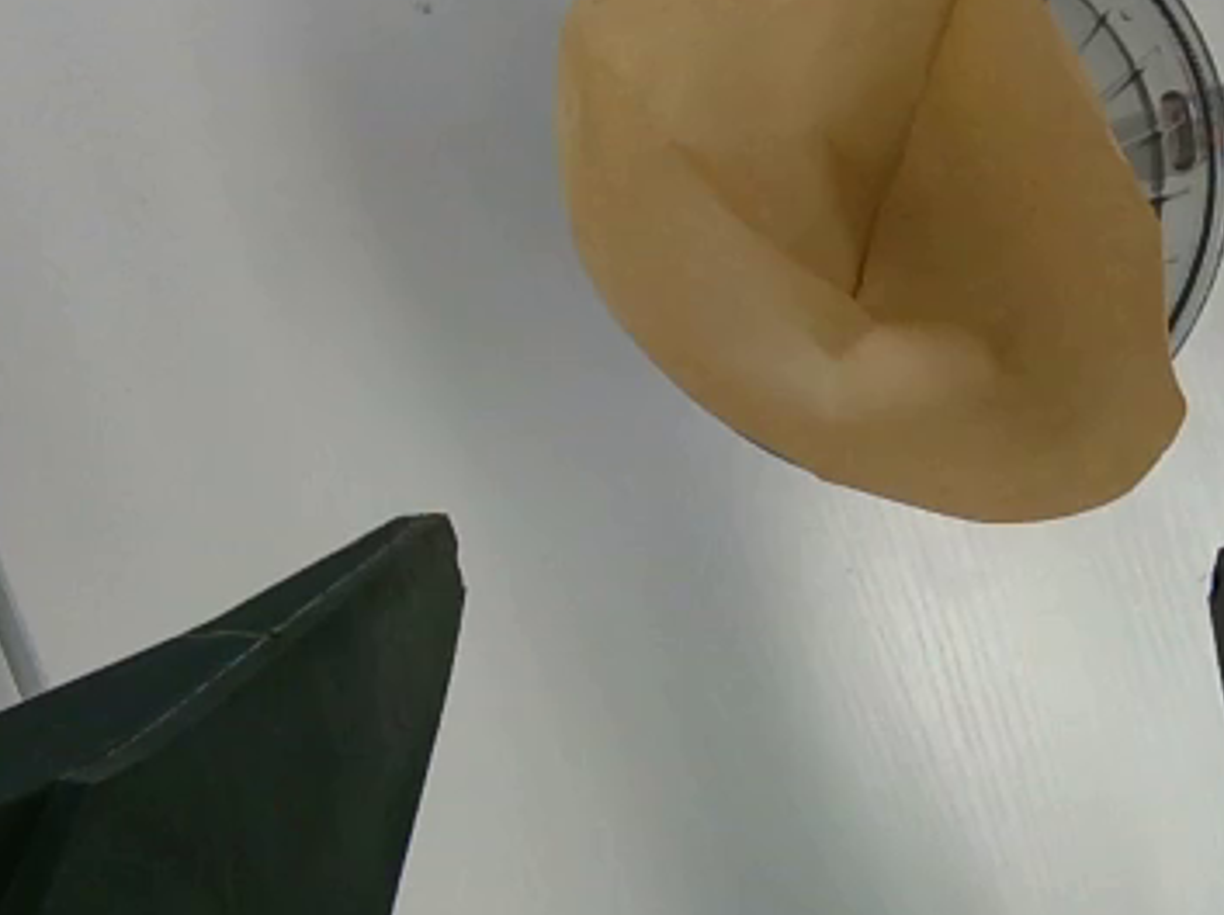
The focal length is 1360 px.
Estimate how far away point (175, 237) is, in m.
0.430
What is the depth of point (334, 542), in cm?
43.8
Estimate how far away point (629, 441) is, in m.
0.438
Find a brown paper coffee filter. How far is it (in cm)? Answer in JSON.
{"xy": [858, 213], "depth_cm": 27.4}
